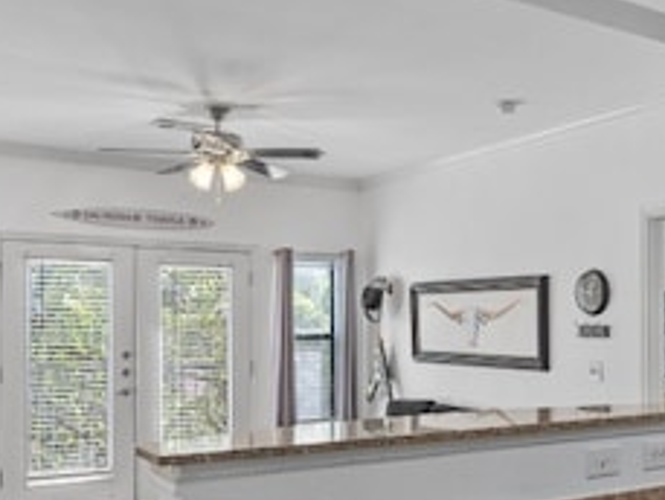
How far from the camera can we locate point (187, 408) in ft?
24.4

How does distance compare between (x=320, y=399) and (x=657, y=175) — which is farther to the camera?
(x=320, y=399)

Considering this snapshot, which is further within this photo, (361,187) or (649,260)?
(361,187)

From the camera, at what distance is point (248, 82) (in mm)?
5032

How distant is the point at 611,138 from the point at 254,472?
13.9 feet

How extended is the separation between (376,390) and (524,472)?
218 inches

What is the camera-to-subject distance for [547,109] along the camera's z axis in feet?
17.7

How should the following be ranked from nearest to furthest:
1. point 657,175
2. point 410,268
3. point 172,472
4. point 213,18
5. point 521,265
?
point 172,472 < point 213,18 < point 657,175 < point 521,265 < point 410,268

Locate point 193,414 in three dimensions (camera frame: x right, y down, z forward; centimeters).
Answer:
(-105, 132, 745)

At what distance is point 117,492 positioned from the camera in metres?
7.21

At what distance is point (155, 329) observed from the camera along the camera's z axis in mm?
7408

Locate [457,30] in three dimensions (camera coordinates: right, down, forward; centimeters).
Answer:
(57, -95, 406)

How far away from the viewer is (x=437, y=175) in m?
7.26

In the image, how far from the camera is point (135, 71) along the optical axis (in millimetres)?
4913

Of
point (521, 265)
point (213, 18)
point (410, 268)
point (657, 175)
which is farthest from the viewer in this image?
point (410, 268)

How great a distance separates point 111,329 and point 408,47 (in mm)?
3874

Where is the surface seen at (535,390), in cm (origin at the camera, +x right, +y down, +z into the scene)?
(140, 96, 605)

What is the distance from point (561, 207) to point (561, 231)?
153 mm

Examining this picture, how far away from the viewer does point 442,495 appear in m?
2.08

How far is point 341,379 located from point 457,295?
1.64 meters

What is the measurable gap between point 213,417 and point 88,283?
1400 mm

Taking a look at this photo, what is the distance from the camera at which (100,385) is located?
7221 mm

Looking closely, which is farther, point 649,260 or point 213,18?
point 649,260
